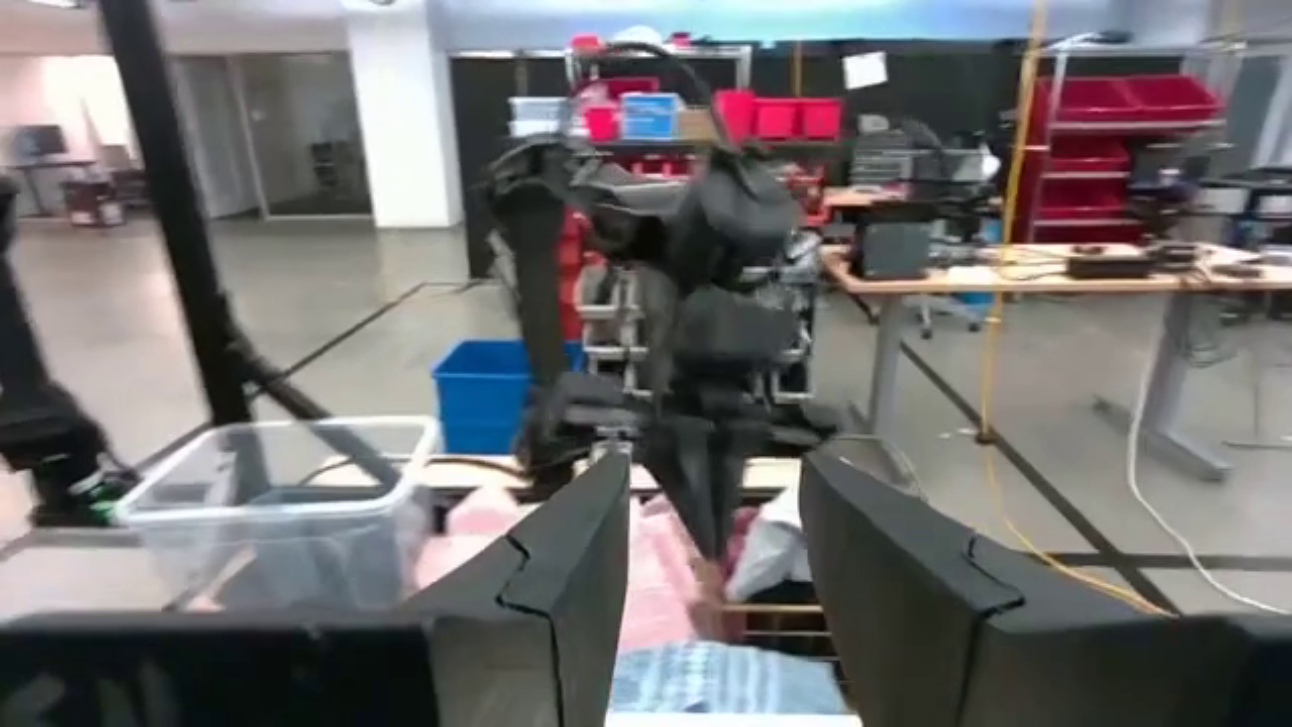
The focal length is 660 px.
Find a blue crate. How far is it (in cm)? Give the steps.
Location: (649, 120)
Opposite edges: (622, 117), (675, 117)
Apparent size = 675 − 622 = 53 px
Actual size ≈ 17.8 cm
Distance from the camera = focal length × actual size / apparent size = 660 × 17.8 / 53 = 221.7 cm
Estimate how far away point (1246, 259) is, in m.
2.327
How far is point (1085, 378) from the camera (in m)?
3.343
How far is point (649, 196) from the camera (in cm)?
46.3
